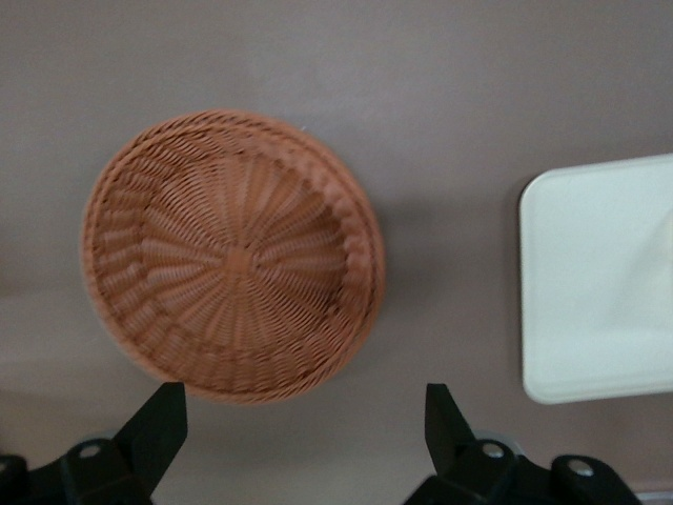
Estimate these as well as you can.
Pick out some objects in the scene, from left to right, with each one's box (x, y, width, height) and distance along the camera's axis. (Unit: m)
- brown wicker basket: [82, 110, 303, 293], 0.431 m
- white plastic tray: [521, 155, 152, 248], 0.425 m

